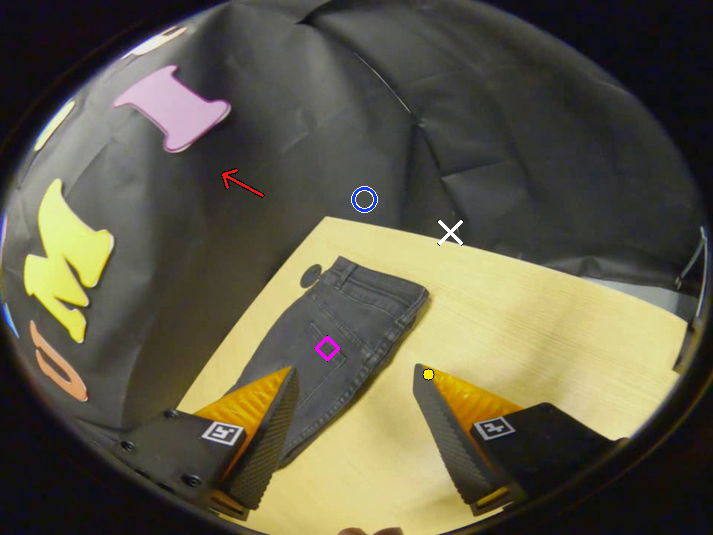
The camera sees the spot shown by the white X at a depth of 31.3 inches.
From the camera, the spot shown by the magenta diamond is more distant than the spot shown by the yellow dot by 5.8 inches.
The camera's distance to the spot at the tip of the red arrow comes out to 15.5 inches.
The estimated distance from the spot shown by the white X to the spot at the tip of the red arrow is 28.6 inches.
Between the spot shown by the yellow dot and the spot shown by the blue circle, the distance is 21.0 inches.
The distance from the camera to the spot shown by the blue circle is 22.8 inches.
